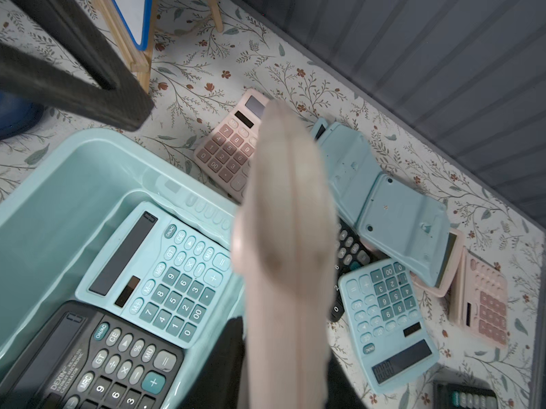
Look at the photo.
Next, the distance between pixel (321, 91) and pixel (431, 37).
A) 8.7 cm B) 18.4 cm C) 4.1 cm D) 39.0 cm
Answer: B) 18.4 cm
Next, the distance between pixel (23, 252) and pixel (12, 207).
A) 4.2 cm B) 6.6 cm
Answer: A) 4.2 cm
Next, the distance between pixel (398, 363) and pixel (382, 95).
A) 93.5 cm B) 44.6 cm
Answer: B) 44.6 cm
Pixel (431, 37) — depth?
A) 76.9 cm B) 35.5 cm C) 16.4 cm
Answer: B) 35.5 cm
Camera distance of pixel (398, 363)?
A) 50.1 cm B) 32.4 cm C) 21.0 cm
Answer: B) 32.4 cm
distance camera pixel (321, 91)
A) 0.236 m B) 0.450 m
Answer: B) 0.450 m
